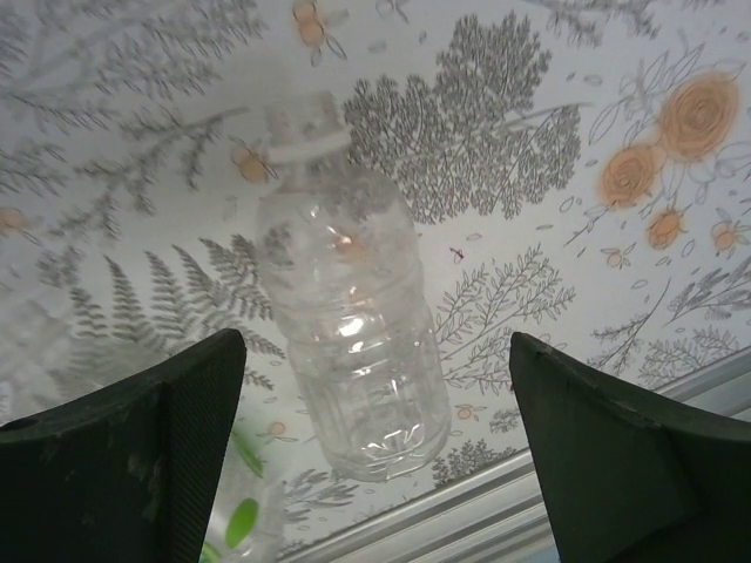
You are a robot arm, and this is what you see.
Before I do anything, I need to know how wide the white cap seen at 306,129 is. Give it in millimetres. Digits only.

29

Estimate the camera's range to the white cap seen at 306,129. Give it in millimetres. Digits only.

199

